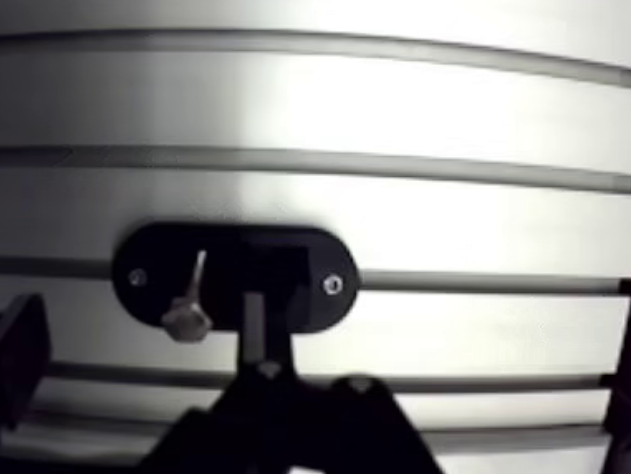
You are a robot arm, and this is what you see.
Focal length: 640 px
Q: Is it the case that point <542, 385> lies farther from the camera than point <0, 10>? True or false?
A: true
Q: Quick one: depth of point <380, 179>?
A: 26.6 cm
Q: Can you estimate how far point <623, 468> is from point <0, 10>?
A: 38.0 cm
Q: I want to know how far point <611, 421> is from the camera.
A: 30.2 cm
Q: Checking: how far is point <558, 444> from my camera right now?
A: 29.0 cm
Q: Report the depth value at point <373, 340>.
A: 28.2 cm
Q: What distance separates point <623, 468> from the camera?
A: 29.7 cm
